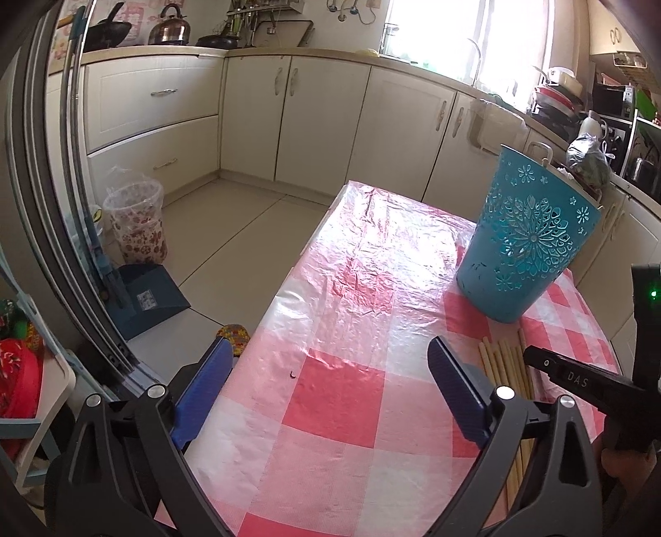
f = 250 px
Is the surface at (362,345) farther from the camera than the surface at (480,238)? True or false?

false

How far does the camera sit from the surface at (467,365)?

8 cm

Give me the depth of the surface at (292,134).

110 cm

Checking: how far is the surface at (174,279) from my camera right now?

74 cm

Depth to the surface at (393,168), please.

106 cm

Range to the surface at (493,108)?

66 cm

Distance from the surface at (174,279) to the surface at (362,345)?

78 cm

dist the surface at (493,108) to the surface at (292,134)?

90 cm

